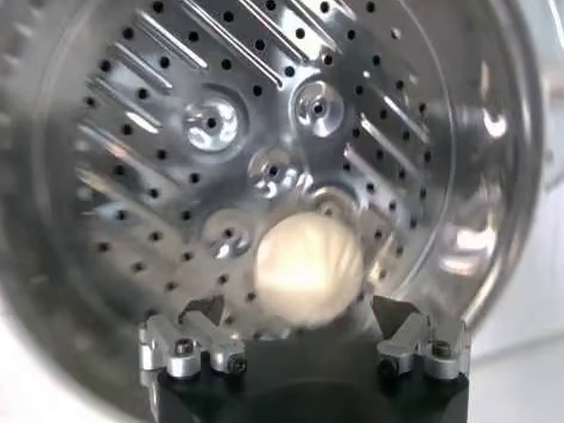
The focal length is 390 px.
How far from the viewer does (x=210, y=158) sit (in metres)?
0.249

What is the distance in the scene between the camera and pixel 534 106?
0.228m

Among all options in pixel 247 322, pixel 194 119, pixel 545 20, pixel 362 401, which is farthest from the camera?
pixel 545 20

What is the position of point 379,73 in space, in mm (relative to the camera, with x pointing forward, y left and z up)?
(267, -66, 94)

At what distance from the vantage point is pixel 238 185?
0.258 m

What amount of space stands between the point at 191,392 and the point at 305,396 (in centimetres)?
3.9

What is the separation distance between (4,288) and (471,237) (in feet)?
0.889

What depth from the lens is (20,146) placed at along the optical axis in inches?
7.37

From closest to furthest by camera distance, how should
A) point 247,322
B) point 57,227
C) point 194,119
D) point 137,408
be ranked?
point 137,408 → point 57,227 → point 194,119 → point 247,322

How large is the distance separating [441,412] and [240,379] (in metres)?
0.068

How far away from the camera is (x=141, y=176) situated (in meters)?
0.240

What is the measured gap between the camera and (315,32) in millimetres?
250

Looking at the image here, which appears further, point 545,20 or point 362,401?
point 545,20

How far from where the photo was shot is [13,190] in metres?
0.186

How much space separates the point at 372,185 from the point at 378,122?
44 millimetres

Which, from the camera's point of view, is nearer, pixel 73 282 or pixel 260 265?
pixel 73 282

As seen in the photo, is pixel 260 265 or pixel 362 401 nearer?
pixel 362 401

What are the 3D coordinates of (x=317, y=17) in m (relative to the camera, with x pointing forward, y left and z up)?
(0.249, -0.023, 0.122)

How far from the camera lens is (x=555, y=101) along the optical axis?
0.495 m

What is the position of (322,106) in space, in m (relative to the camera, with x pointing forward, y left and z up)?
(0.261, -0.027, 0.069)

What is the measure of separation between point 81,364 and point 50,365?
1.6 cm

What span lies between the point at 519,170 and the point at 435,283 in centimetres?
9.2

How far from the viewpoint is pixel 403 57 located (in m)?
0.268
